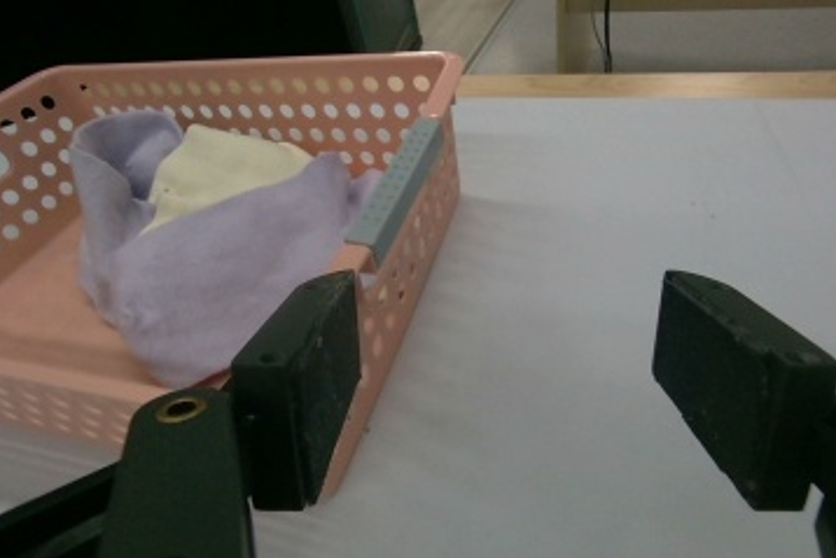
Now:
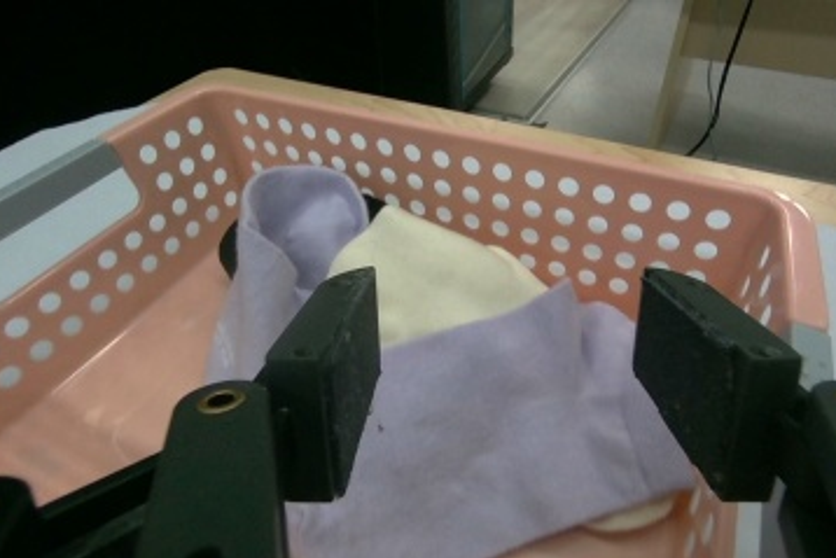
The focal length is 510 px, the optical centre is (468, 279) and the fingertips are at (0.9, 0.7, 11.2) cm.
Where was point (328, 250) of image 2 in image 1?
[157, 169]
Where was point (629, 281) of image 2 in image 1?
[393, 152]
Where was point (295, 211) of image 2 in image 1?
[133, 148]
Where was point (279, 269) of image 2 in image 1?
[107, 177]
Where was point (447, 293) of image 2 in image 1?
[240, 175]
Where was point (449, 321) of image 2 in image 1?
[241, 192]
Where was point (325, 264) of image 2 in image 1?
[156, 179]
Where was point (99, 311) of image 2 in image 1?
out of view
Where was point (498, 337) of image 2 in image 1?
[276, 195]
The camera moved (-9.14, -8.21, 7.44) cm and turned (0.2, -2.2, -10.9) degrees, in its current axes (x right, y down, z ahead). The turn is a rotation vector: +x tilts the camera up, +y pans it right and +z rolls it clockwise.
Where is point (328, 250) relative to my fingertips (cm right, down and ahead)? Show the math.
In image 1: (157, 169)
Lens distortion: small
With the camera's turn undone = (157, 169) rotated by (-0.2, 2.2, 10.9) degrees = (209, 119)
Disparity in y = 119 − 250 = -131 px
Pixels from centre = 119 − 279 = -160 px
Depth = (focal length × move down − pixels from centre × move ahead) ÷ disparity = (510 × (-8.21) − (-160) × 7.44) ÷ (-131) = (-4187.1 − (-1190.4)) ÷ (-131) = -2996.7 ÷ (-131) = 22.9 cm
Right of the camera = (x − centre x) × depth ÷ focal length = (328 − 468) × 22.9 ÷ 510 = -6.3 cm
Down from the camera = (y − centre y) × depth ÷ focal length = (250 − 279) × 22.9 ÷ 510 = -1.3 cm
From the fingertips = (right, down, depth) − fingertips = (-6.3, -1.3, 22.9) − (0.9, 0.7, 11.2) = (-7.2, -2.0, 11.7) cm
If I closed now, would that point be between the fingertips? no
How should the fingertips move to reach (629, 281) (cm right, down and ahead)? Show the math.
In image 1: (393, 152)
Lens distortion: small
With the camera's turn undone = (393, 152) rotated by (-0.2, 2.2, 10.9) degrees = (438, 144)
Disparity in x = 438 − 629 = -191 px
Pixels from centre = 438 − 468 = -30 px
Depth = (focal length × move right − pixels from centre × move ahead) ÷ disparity = (510 × (-9.14) − (-30) × 7.44) ÷ (-191) = (-4661.4 − (-223.2)) ÷ (-191) = -4438.2 ÷ (-191) = 23.2 cm
Right of the camera = (x − centre x) × depth ÷ focal length = (629 − 468) × 23.2 ÷ 510 = 7.3 cm
Down from the camera = (y − centre y) × depth ÷ focal length = (281 − 279) × 23.2 ÷ 510 = 0.1 cm
From the fingertips = (right, down, depth) − fingertips = (7.3, 0.1, 23.2) − (0.9, 0.7, 11.2) = (6.4, -0.6, 12.0) cm
If I closed now, would that point be between the fingertips? no
